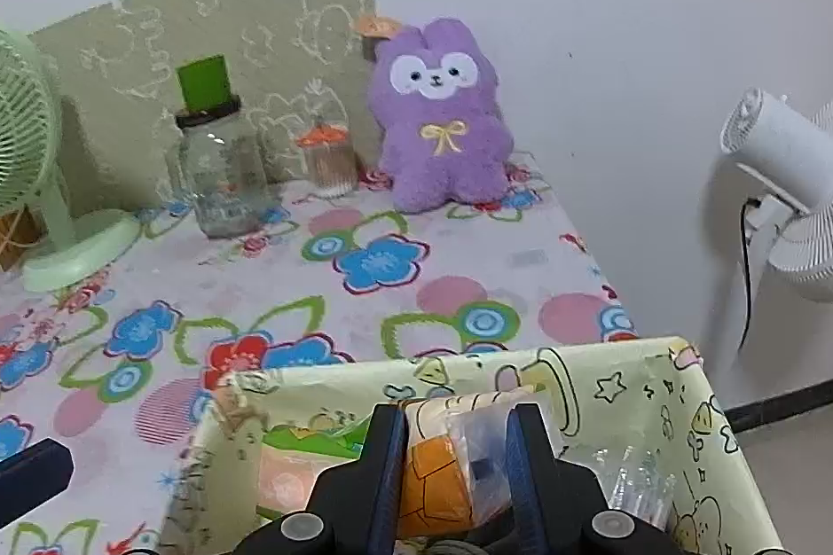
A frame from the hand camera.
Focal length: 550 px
open gripper how much for the purple plush bunny, in cm? Round it. Tell me briefly.
Answer:
Somewhere near 12cm.
Between the purple plush bunny at 431,86 and the green lid at 204,82, how far is it, in cm? Round it. Tell me briefly.
Answer:
Around 23cm, point to point.
Range to the purple plush bunny, in cm? Round it. Tell me briefly.
Answer:
54cm or so.
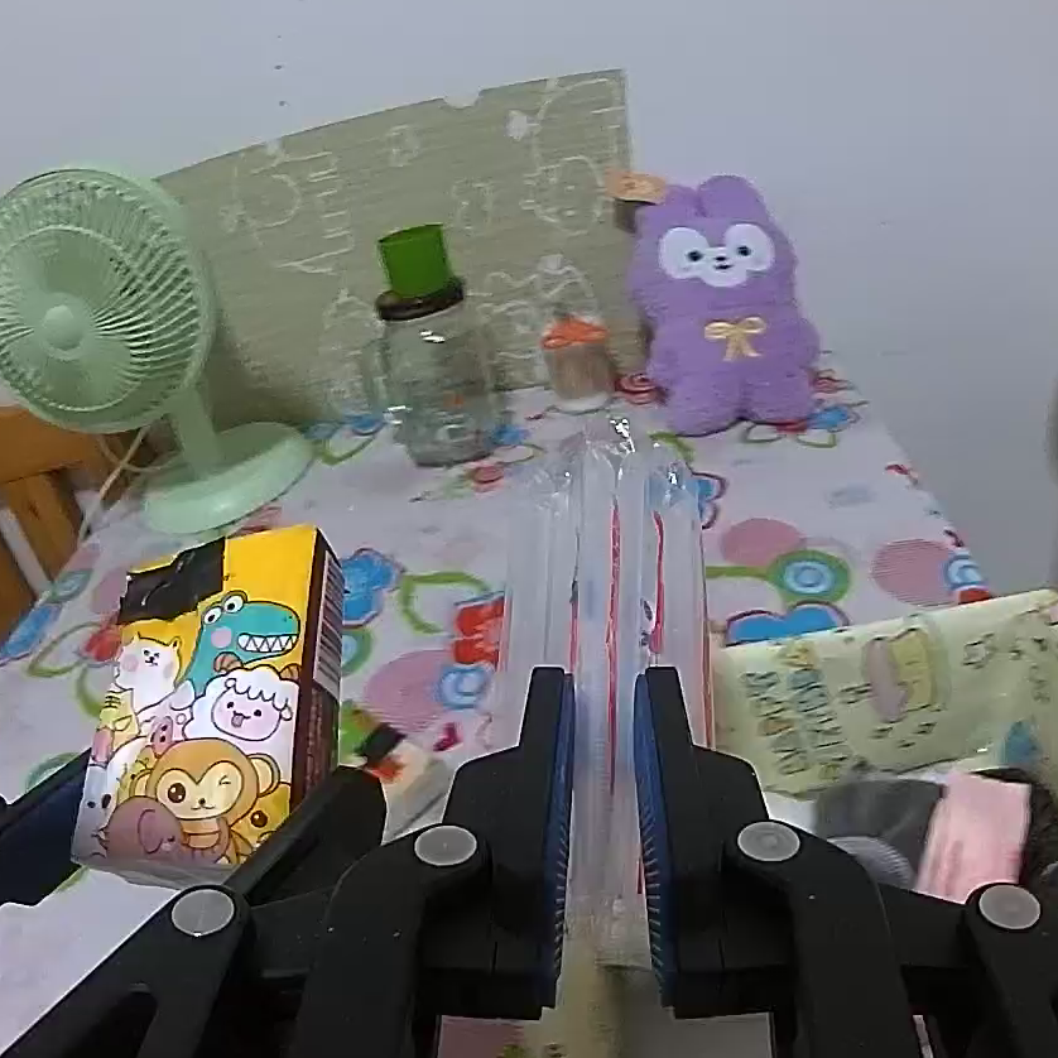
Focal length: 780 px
open gripper how much for the purple plush, in cm? Round it. Tell me briefly.
Answer:
Somewhere near 12cm.
Range to the purple plush, in cm? Round it. Tell me briefly.
Answer:
59cm or so.
